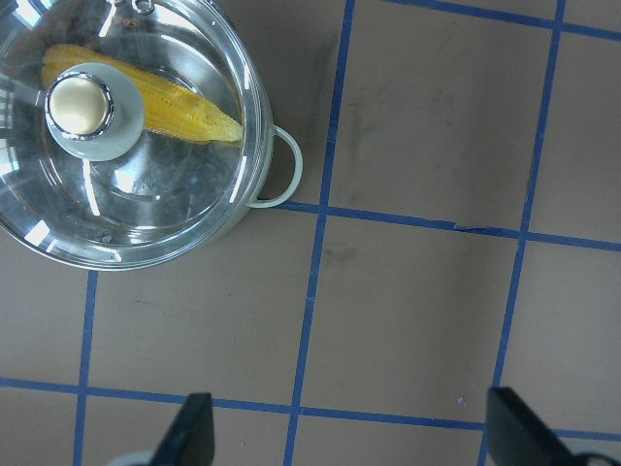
<question>find the forward offset of the corn from the fingertips along the tool axis
1: 441 millimeters 2: 249 millimeters</question>
<answer>2</answer>
<question>Is the target, the corn, left or right of where the fingers are?
1: left 2: right</question>
<answer>1</answer>
<question>In its own camera frame, must the tool tip rise or drop to point straight at the corn?
1: up 2: down</question>
<answer>1</answer>
